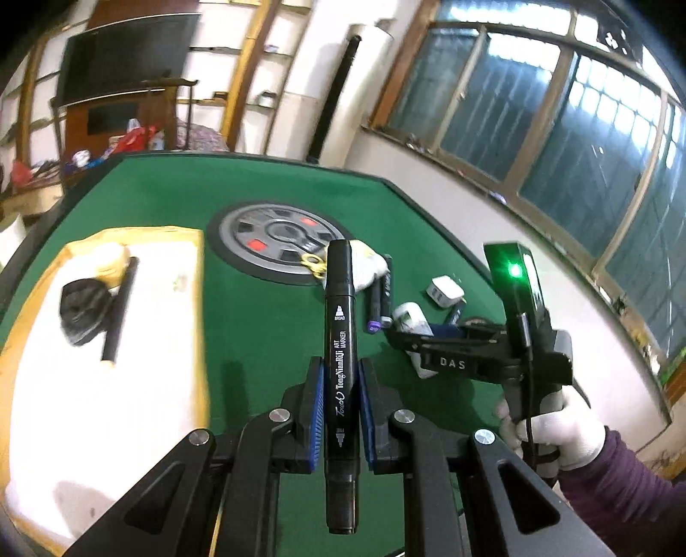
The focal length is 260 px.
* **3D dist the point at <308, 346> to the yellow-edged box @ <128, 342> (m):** 0.171
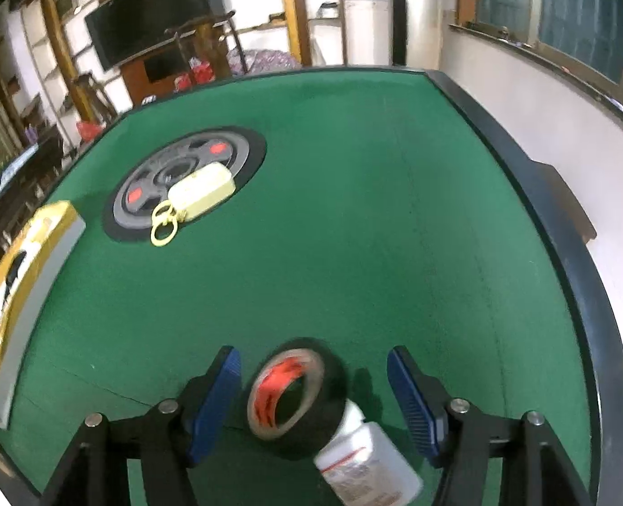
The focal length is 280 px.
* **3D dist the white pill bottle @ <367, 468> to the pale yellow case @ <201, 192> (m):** 0.251
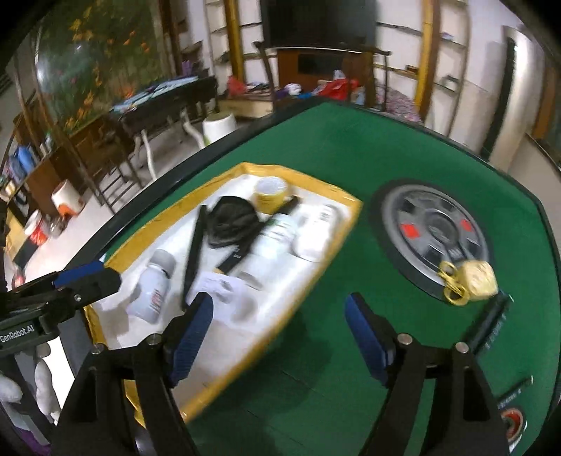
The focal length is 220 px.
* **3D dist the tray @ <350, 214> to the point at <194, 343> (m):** 0.195
